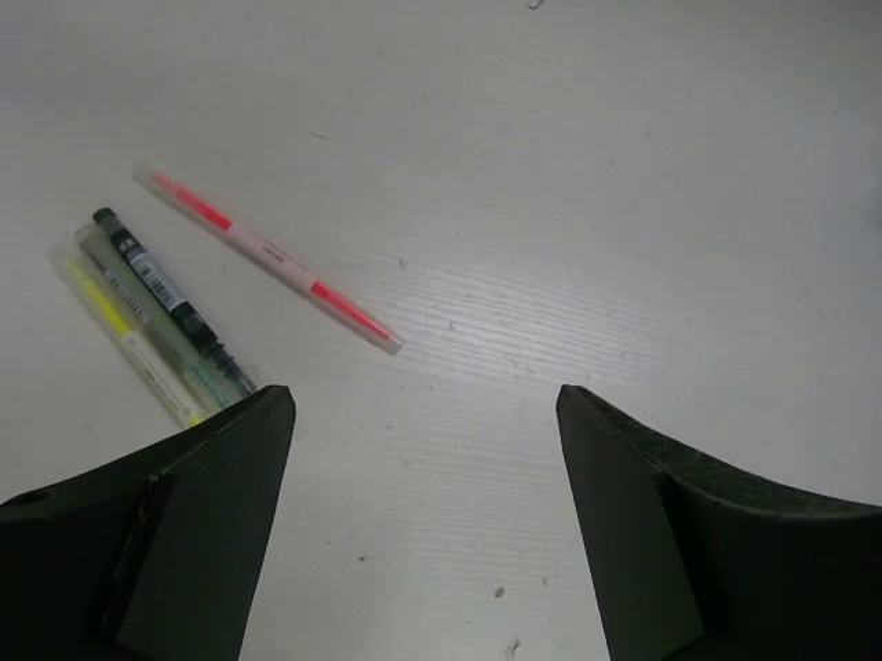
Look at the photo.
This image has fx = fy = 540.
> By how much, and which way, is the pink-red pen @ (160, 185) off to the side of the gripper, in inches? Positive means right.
-5.2
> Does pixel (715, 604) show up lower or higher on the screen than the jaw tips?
lower
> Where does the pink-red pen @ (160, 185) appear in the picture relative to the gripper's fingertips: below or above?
above
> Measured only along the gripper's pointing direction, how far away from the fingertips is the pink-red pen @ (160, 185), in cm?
13.9
